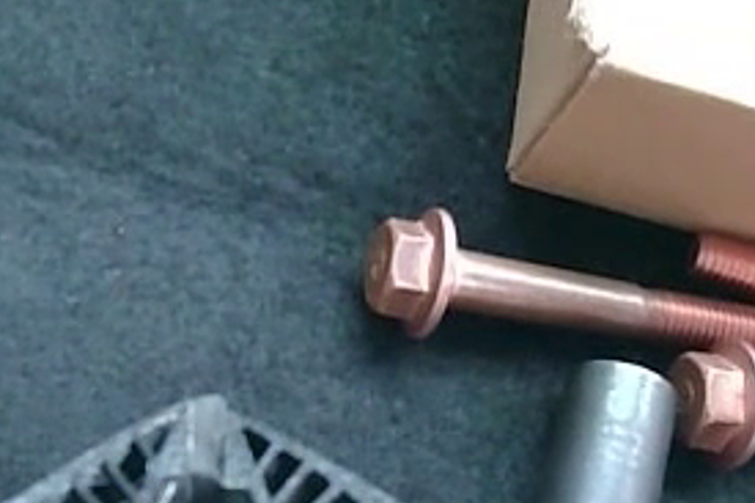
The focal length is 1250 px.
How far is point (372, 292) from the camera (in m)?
0.192
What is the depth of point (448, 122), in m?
0.218
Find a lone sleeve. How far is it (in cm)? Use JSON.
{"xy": [599, 482], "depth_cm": 17.6}
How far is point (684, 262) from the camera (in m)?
0.215
